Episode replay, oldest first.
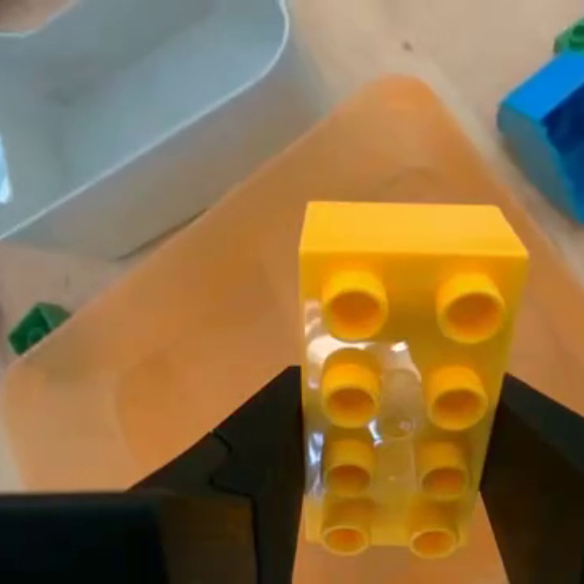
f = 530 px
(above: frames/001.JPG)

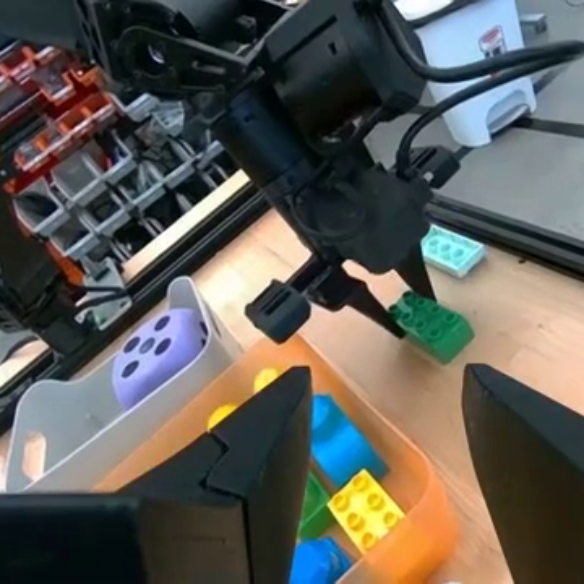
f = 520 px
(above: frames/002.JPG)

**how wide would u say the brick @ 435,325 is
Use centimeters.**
3.5

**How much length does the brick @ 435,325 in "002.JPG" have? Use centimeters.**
6.3

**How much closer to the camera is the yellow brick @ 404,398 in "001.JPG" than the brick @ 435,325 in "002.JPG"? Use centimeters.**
29.4

